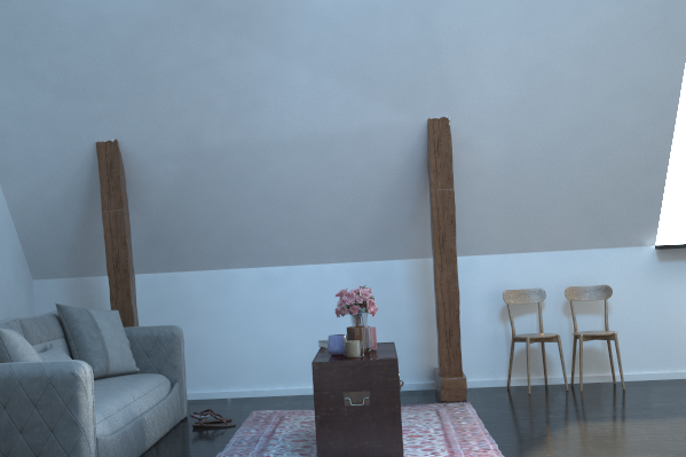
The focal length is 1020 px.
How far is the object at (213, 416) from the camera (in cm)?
639.5
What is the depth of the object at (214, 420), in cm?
623.6
